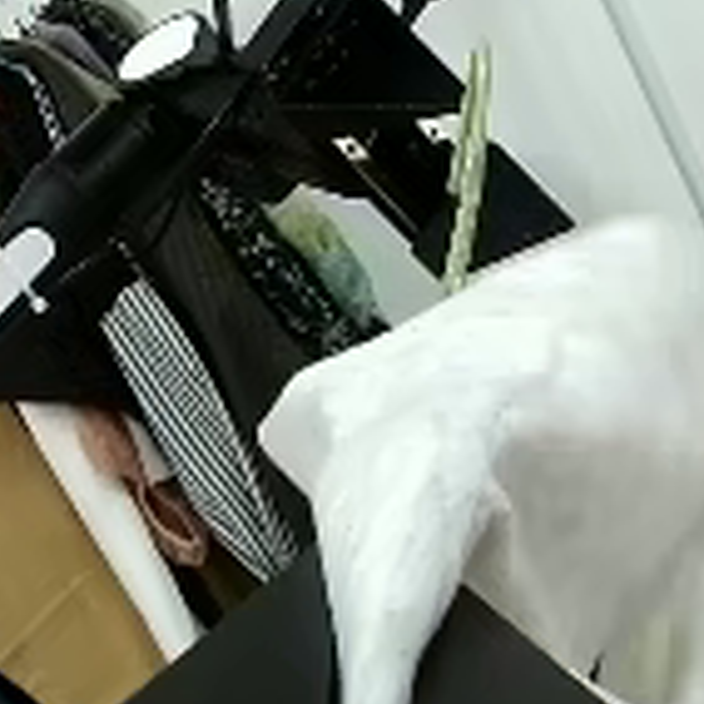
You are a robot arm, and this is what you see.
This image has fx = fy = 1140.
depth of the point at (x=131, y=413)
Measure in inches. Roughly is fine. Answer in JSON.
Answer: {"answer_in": 42}
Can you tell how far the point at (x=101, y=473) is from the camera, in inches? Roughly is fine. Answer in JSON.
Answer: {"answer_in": 41}
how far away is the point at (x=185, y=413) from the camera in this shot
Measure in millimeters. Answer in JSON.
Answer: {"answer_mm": 1056}
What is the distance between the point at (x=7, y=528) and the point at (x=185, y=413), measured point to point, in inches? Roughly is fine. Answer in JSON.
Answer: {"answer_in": 8}
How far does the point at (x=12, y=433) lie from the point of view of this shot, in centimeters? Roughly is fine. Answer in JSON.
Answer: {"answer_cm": 107}
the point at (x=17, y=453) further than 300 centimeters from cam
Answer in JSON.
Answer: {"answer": false}
